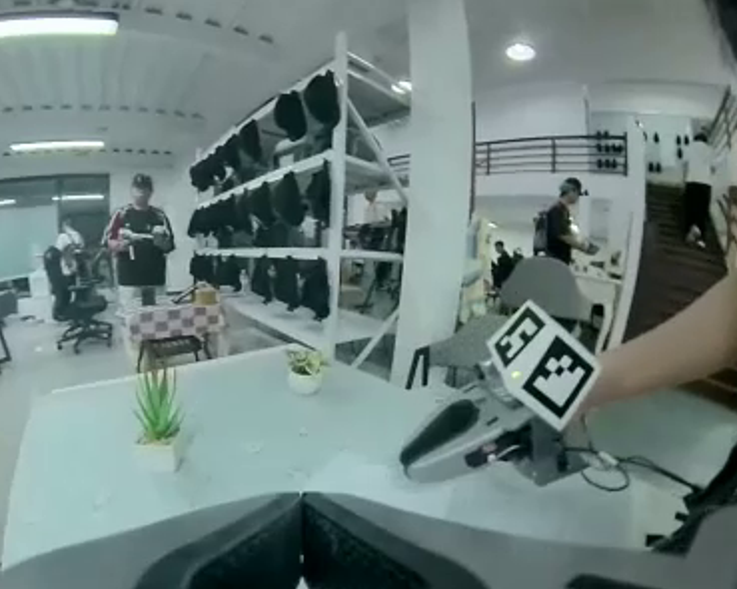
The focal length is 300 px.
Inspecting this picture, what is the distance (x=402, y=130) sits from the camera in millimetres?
4907

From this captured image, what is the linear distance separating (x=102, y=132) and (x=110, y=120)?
0.316 meters

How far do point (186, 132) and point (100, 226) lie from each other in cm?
209.5

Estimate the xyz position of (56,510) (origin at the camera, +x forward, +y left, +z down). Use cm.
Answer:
(15.1, 30.9, 21.7)

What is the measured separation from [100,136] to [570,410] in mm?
5309

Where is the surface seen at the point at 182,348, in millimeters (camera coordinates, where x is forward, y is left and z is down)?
(1772, 1263, 350)

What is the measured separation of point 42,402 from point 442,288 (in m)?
1.576

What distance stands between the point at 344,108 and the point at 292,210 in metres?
0.521

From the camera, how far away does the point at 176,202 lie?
411.4 centimetres

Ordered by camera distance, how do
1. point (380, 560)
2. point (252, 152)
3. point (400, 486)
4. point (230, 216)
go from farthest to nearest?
point (230, 216), point (252, 152), point (400, 486), point (380, 560)

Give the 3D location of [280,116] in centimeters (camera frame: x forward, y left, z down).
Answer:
(136.4, 39.0, -89.2)

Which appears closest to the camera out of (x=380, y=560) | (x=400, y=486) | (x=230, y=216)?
(x=380, y=560)

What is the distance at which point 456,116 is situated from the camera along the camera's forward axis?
1486 millimetres

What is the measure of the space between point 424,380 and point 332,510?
141.7 centimetres

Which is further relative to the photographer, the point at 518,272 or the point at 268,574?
the point at 518,272

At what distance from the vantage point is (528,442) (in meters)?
0.240

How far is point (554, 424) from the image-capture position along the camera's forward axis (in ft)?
0.735

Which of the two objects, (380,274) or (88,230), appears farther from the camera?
(88,230)

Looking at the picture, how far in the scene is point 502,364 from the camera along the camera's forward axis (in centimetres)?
26.2

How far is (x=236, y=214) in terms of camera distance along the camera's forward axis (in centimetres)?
186.5

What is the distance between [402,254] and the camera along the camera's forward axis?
1.658 metres

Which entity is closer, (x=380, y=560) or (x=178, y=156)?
(x=380, y=560)

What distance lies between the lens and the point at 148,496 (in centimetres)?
21.7
